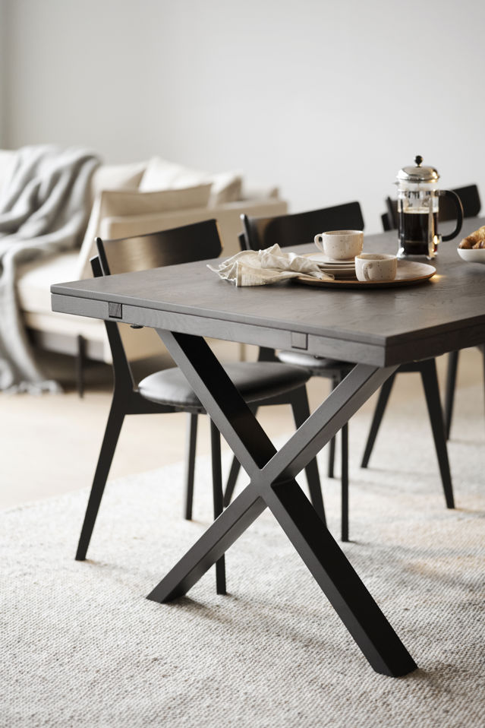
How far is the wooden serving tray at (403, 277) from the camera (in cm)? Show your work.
Edge pixels: (301, 285), (436, 269)
Real size ≈ 30.6 cm
Size in pixels = √((436 - 301)² + (285 - 269)²) = 136 px
Focal length ≈ 1710 px
Distance = focal length × real size / size in pixels = 1710 × 30.6 / 136 = 384.8 cm
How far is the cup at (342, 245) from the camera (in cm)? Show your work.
Edge pixels: (314, 242), (363, 240)
Real size ≈ 11.1 cm
Size in pixels = √((363 - 314)² + (242 - 240)²) = 49 px
Distance = focal length × real size / size in pixels = 1710 × 11.1 / 49 = 387.4 cm
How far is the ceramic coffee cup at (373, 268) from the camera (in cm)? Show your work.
Edge pixels: (354, 267), (397, 267)
Real size ≈ 9.3 cm
Size in pixels = 397 - 354 = 43 px
Distance = focal length × real size / size in pixels = 1710 × 9.3 / 43 = 369.8 cm
